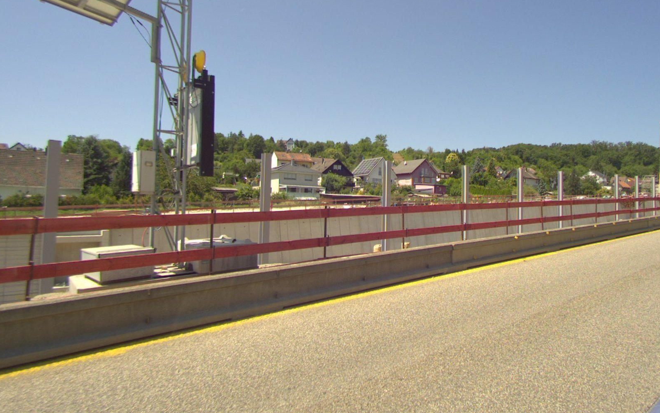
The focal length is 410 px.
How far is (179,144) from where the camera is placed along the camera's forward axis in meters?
6.94

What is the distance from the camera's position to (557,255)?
362 inches

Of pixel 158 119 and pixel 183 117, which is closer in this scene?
pixel 158 119

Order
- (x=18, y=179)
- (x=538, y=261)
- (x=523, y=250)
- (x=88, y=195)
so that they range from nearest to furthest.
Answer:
(x=538, y=261)
(x=523, y=250)
(x=88, y=195)
(x=18, y=179)

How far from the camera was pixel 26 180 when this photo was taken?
52656mm

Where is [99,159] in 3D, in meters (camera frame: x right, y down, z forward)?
(-37.60, -7.46, 69.06)

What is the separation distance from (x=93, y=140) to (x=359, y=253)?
5201 cm

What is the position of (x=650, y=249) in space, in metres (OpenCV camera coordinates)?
(7.85, 1.03, 9.74)

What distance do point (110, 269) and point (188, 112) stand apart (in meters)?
25.2

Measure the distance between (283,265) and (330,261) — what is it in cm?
533

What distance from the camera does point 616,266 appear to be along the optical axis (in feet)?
25.1

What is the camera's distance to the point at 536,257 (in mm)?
8826

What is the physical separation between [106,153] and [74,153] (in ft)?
16.1

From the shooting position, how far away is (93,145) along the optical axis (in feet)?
226

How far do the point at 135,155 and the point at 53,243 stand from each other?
13.0 feet

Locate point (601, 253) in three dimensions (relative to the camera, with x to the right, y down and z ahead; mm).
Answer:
(6274, 1056, 9240)

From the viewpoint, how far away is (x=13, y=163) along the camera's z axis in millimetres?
56761

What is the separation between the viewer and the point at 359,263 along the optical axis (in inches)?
1645

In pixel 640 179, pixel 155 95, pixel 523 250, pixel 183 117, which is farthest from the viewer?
pixel 640 179

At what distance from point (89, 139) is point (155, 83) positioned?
239 ft

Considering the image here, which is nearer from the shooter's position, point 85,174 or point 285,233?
point 285,233

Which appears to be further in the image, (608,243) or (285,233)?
(285,233)

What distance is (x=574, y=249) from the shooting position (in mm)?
9871
